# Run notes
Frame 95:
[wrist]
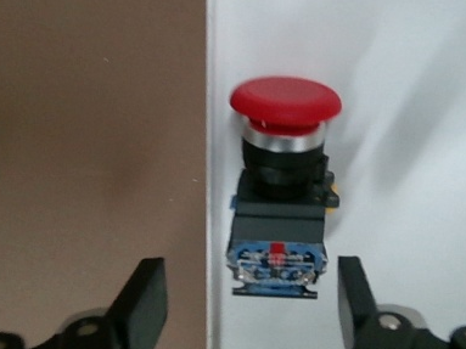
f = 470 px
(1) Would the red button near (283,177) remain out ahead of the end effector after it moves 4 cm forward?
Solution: Yes
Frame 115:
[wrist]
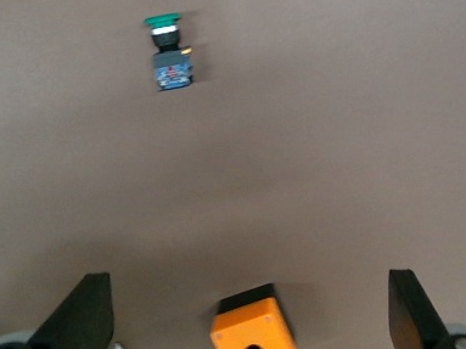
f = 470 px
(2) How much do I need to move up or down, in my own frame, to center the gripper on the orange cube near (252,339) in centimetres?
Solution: Down by 23.4 cm
